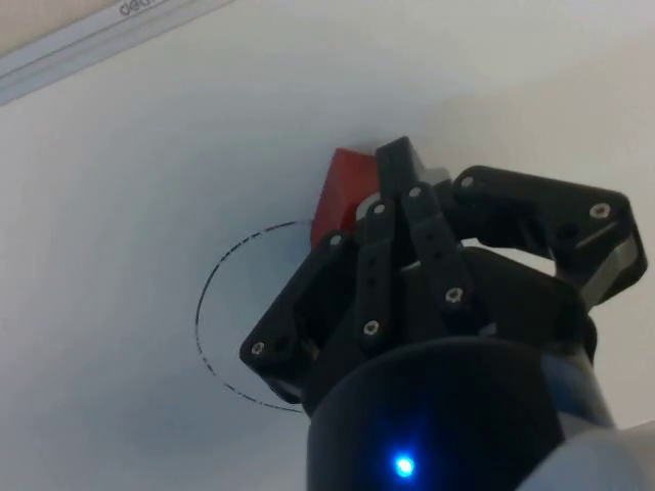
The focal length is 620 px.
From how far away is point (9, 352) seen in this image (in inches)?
13.57

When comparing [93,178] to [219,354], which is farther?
[219,354]

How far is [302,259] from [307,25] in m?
0.117

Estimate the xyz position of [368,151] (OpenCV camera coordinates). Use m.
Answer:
(0.018, -0.049, 0.290)

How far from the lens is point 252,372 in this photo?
1.209 ft

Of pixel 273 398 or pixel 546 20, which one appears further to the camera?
pixel 273 398

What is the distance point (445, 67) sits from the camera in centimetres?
27.0

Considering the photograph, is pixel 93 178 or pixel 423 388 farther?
pixel 93 178

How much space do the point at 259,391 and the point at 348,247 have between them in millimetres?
213

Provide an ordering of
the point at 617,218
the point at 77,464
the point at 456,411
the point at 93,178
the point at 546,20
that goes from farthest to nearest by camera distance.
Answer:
1. the point at 77,464
2. the point at 93,178
3. the point at 546,20
4. the point at 617,218
5. the point at 456,411

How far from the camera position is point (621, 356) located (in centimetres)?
39.1

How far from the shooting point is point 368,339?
0.137 meters

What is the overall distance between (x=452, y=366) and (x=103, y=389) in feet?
0.989

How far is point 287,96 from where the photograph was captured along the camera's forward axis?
0.890 feet

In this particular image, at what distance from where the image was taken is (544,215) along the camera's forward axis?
16.2 centimetres

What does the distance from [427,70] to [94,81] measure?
140 mm

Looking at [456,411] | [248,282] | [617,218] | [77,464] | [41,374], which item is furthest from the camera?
[77,464]

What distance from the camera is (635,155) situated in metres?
0.304

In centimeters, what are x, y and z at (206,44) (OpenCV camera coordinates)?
(-5.0, -8.7, 25.6)

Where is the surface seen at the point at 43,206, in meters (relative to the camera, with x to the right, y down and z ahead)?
(-0.134, -0.024, 0.293)

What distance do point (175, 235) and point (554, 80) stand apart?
19.0 centimetres

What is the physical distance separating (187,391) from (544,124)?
0.810 ft

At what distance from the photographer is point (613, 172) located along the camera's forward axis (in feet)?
1.011
